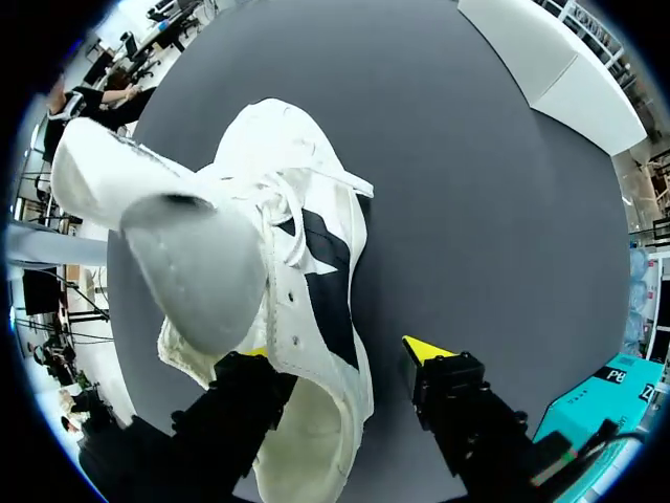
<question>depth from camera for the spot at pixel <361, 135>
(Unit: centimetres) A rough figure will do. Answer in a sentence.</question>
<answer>The spot at pixel <361, 135> has a depth from the camera of 18cm.</answer>
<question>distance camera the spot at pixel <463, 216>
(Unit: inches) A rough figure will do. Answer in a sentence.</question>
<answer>Along the camera's viewing axis, the spot at pixel <463, 216> is 7in out.</answer>
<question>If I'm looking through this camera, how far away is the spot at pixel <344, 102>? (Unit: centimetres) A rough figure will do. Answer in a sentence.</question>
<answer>The z-distance from the camera to the spot at pixel <344, 102> is 18cm.</answer>
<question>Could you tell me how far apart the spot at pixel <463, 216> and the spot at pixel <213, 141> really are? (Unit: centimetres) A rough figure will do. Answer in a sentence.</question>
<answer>distance from the spot at pixel <463, 216> to the spot at pixel <213, 141> is roughly 27cm</answer>
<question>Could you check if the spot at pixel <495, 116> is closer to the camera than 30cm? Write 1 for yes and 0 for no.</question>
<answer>1</answer>
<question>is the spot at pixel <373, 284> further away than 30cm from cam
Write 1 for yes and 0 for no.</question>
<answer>0</answer>
